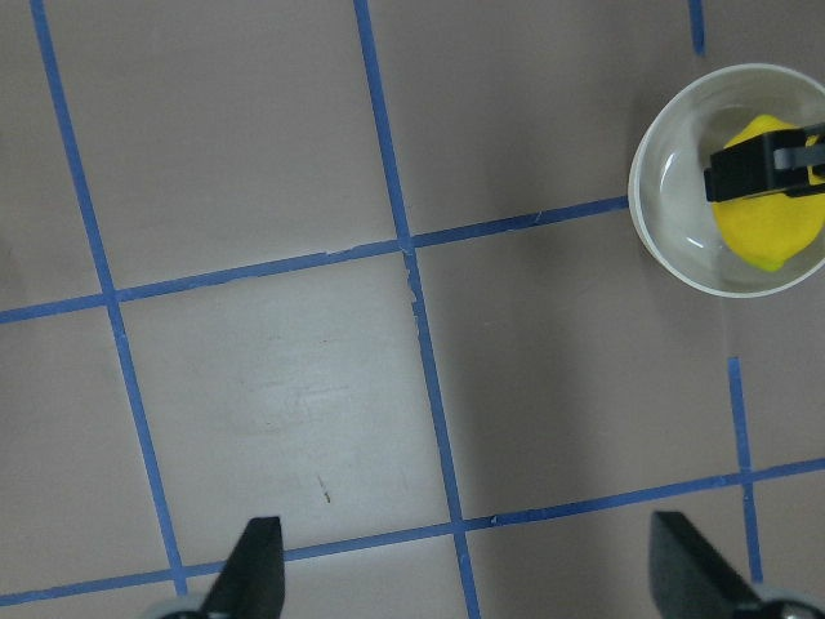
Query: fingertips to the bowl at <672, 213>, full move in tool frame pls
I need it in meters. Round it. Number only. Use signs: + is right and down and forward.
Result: [0.18, -0.10, 0.31]
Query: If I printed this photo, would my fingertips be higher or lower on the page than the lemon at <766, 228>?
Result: lower
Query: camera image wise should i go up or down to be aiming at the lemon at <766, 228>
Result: up
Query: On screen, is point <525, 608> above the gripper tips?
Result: no
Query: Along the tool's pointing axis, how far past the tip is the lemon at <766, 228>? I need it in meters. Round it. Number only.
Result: 0.25
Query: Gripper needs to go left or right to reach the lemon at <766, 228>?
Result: right
